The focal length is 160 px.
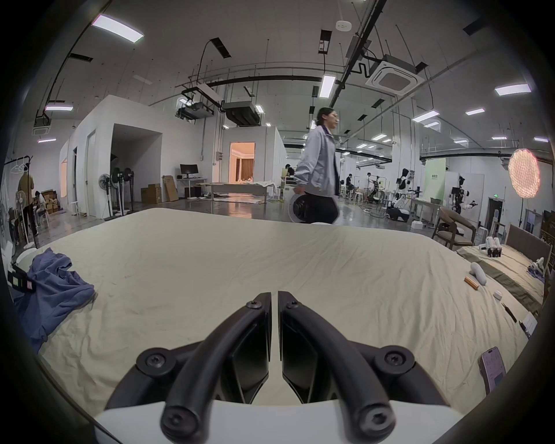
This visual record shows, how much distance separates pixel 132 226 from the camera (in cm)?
63.7

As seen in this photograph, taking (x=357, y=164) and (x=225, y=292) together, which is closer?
(x=225, y=292)

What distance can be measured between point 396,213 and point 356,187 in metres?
3.744

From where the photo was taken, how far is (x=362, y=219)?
3.819 metres

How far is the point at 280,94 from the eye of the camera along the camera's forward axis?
6548mm

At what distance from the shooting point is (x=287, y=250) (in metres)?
0.559

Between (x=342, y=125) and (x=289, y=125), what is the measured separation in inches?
117.37

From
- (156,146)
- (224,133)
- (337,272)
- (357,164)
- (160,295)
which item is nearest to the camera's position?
(160,295)

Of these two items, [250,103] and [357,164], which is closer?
[250,103]

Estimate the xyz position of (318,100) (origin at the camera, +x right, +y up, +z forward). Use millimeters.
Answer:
(2066, 6251, 6786)

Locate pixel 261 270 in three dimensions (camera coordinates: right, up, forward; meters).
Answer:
(-0.044, -0.129, 0.422)

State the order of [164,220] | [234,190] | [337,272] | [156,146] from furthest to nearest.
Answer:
[156,146] > [234,190] > [164,220] > [337,272]

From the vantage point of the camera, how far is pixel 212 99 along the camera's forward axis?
13.556 feet

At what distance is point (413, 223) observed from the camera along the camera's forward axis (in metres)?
3.293

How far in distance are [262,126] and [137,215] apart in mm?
6851

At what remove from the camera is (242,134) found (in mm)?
6415

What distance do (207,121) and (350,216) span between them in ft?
21.561

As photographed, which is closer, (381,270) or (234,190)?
(381,270)

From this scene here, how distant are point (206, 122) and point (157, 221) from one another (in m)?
6.850

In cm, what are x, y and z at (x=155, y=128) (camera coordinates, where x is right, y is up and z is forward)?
(-385.1, 295.7, 366.5)

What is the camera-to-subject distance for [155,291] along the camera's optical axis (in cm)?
27.7

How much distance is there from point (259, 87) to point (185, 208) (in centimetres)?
645.4

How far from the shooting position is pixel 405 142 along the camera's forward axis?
197.18 inches
